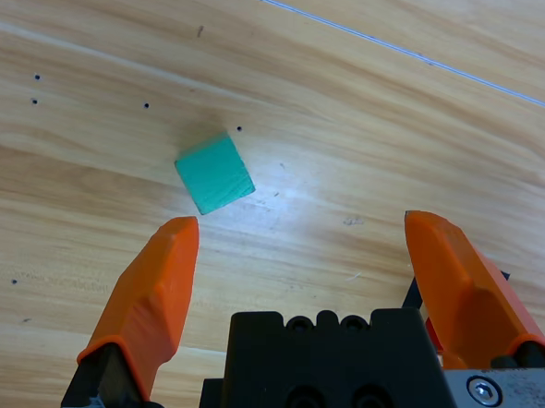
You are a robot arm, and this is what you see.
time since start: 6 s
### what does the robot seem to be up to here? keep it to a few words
reaching for a small block

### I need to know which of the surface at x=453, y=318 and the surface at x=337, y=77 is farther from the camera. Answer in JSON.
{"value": "surface at x=337, y=77"}

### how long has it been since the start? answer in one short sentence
it's been 6 seconds since the start.

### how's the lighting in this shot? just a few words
bright, with some surface glare

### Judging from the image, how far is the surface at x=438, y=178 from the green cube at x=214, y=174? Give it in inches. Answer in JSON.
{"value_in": 7.6}

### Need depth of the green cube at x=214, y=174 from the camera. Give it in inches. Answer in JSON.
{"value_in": 9.3}

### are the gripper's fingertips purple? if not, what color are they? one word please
orange

